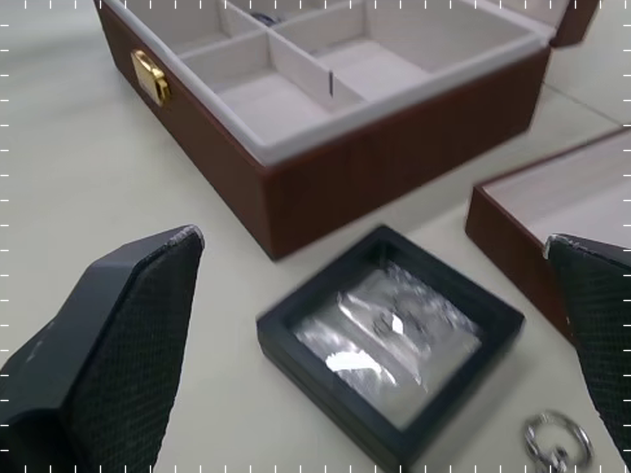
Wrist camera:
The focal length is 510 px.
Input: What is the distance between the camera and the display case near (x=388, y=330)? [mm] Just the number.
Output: 186
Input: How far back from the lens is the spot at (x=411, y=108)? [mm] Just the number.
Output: 213
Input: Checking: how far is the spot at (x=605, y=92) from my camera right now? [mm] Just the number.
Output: 300
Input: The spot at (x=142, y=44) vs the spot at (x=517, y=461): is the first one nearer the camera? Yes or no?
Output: no
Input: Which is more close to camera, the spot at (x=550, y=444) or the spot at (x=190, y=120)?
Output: spot at (x=550, y=444)
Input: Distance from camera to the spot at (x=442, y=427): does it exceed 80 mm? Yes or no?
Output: yes
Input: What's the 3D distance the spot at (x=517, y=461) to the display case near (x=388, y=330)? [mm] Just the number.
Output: 58
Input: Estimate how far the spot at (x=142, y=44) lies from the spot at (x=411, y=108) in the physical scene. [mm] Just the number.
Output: 150
